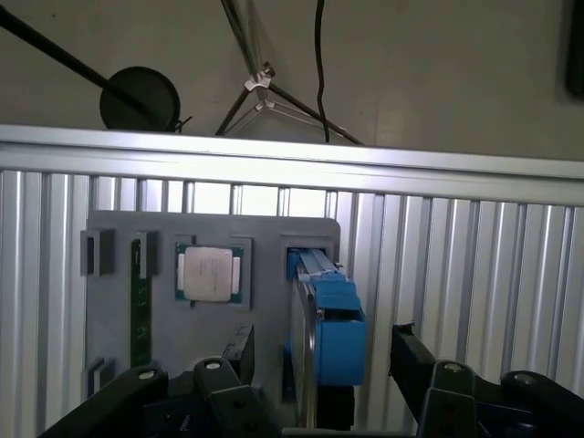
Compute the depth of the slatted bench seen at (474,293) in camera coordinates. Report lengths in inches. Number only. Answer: 11.8
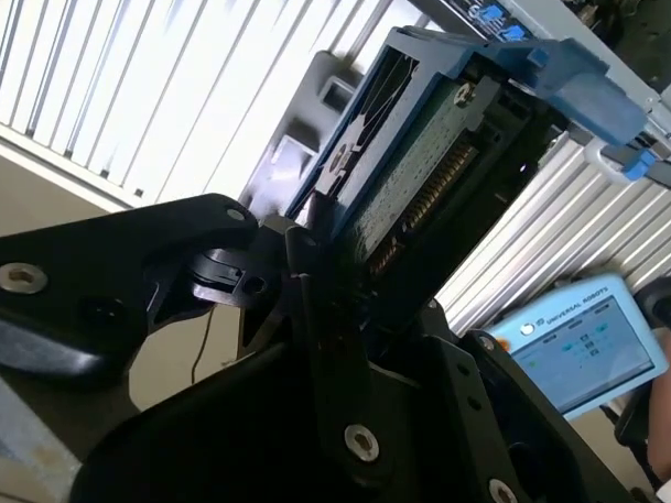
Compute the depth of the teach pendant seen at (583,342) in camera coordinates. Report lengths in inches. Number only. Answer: 22.3
